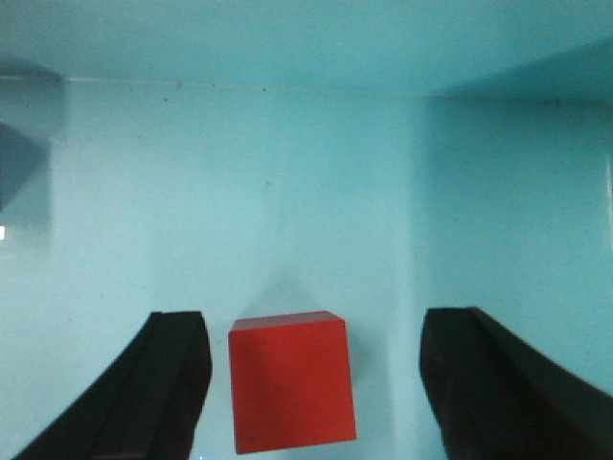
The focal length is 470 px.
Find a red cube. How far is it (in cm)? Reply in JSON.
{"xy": [292, 400], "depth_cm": 13.9}
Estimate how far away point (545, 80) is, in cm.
18.4
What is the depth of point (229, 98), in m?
0.189
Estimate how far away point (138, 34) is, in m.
0.149
